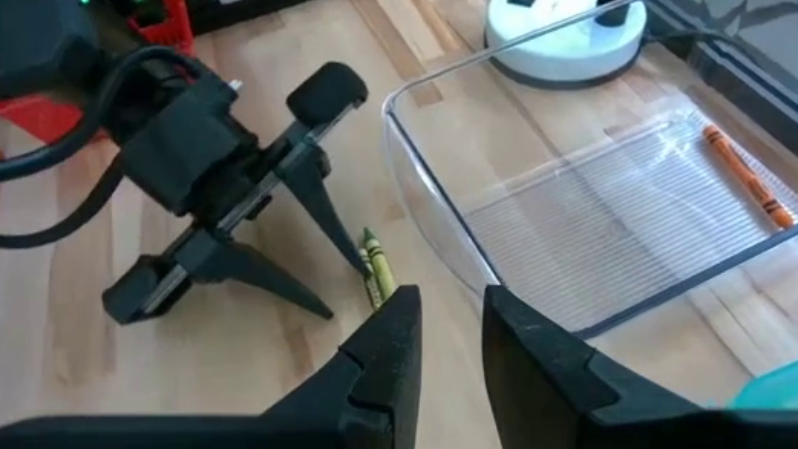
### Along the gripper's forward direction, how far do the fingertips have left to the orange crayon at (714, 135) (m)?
0.242 meters.

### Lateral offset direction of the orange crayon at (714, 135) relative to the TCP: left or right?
Right.

